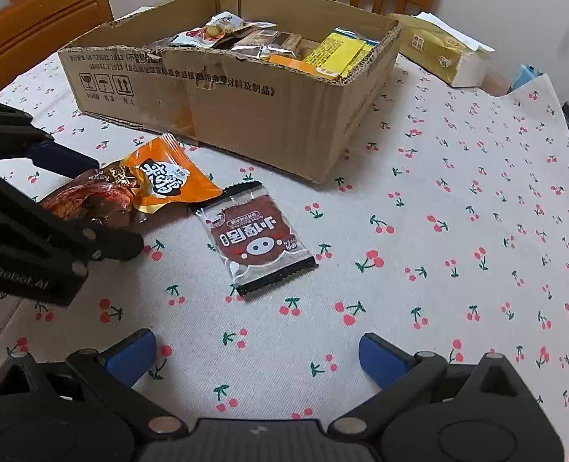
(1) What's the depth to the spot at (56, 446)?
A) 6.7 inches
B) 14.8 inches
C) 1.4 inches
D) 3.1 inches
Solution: C
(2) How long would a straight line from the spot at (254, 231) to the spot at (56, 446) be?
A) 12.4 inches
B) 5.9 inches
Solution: B
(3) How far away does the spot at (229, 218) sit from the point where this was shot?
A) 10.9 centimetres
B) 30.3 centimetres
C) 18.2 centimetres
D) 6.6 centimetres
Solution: C
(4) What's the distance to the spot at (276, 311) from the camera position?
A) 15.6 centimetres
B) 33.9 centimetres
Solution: A
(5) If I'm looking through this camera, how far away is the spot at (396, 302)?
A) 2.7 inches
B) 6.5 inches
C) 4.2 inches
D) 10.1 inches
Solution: B
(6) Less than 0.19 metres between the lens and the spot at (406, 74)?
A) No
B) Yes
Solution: A
